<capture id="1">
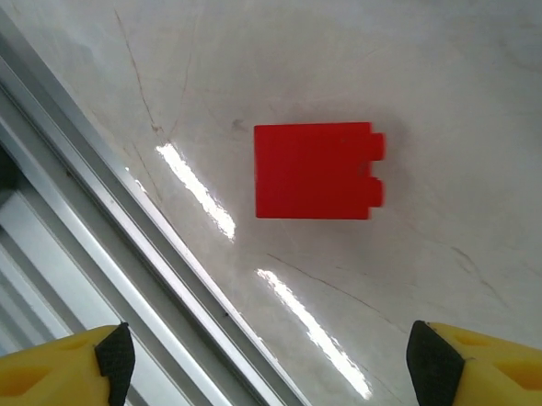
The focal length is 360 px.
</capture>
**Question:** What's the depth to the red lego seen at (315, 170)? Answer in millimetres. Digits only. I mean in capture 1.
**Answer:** 118

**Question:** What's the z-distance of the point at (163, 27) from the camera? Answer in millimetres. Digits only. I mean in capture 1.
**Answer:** 152

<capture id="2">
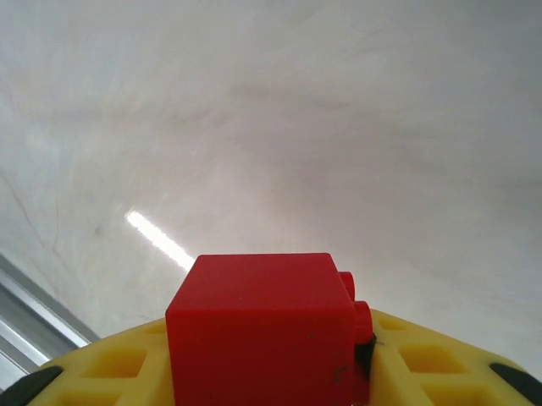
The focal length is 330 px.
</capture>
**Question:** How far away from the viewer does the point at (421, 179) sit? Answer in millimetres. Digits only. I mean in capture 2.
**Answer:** 179

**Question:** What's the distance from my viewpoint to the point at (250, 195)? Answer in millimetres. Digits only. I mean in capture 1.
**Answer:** 156

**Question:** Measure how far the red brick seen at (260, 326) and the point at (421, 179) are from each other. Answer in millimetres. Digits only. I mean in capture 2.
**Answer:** 148

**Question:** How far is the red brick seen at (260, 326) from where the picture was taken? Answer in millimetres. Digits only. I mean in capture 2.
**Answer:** 62

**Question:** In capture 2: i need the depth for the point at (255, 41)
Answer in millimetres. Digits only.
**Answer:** 180

